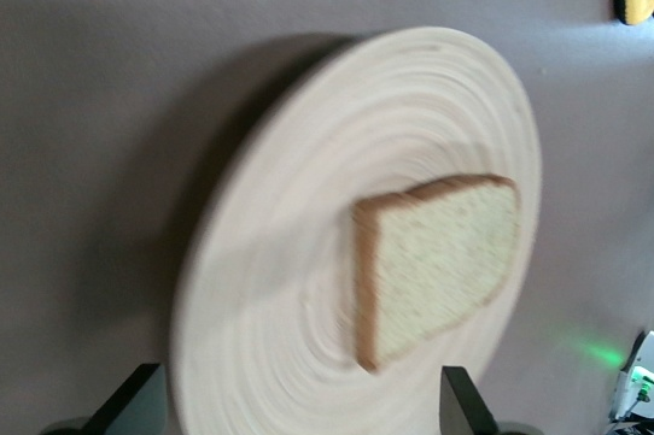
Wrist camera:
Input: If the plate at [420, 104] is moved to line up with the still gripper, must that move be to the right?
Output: No
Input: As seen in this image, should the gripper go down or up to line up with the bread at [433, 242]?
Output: Up
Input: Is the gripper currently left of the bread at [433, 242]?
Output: Yes
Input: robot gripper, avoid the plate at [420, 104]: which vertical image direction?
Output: Down
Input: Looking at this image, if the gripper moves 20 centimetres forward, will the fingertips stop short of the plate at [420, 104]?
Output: No
